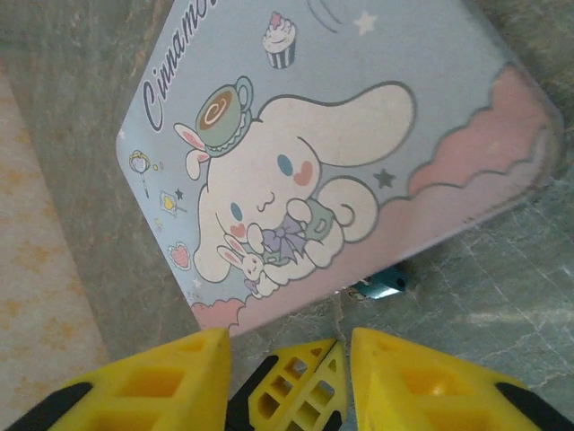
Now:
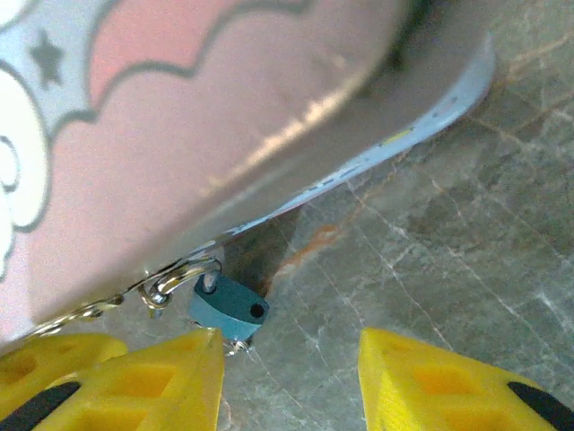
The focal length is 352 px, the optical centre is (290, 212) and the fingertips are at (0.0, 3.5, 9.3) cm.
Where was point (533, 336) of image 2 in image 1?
[557, 291]
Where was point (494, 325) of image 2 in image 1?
[534, 284]
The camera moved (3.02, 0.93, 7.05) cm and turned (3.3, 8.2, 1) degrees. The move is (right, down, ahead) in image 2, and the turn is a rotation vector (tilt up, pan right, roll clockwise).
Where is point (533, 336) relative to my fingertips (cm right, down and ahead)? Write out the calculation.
In image 1: (557, 291)
Lens distortion: small
Without the rotation = (557, 291) rotated by (-3.3, -8.2, -1) degrees = (489, 301)
Disparity in x = 489 - 533 = -44 px
Pixels from centre = 489 - 290 = 199 px
Depth = (focal length × move right - pixels from centre × move ahead) / disparity = (352 × 3.02 - 199 × 7.05) / (-44) = (1063.04 - 1402.95) / (-44) = -339.91 / (-44) = 7.7 cm
Right of the camera = (x - centre x) × depth / focal length = (533 - 290) × 7.7 / 352 = 5.3 cm
Down from the camera = (y - centre y) × depth / focal length = (336 - 212) × 7.7 / 352 = 2.7 cm
Offset = (right, down, depth) - fingertips = (5.3, 2.7, 7.7) - (0.0, 3.5, 9.3) = (5.3, -0.8, -1.6) cm
Between the fingers? no
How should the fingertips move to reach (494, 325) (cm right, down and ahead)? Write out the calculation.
In image 1: (534, 284)
Lens distortion: small
Without the rotation = (534, 284) rotated by (-3.3, -8.2, -1) degrees = (469, 295)
Disparity in y = 295 - 325 = -30 px
Pixels from centre = 295 - 212 = 83 px
Depth = (focal length × move down - pixels from centre × move ahead) / disparity = (352 × 0.93 - 83 × 7.05) / (-30) = (327.36 - 585.15) / (-30) = -257.79 / (-30) = 8.6 cm
Right of the camera = (x - centre x) × depth / focal length = (494 - 290) × 8.6 / 352 = 5.0 cm
Down from the camera = (y - centre y) × depth / focal length = (325 - 212) × 8.6 / 352 = 2.8 cm
Offset = (right, down, depth) - fingertips = (5.0, 2.8, 8.6) - (0.0, 3.5, 9.3) = (5.0, -0.7, -0.7) cm
Between the fingers? no
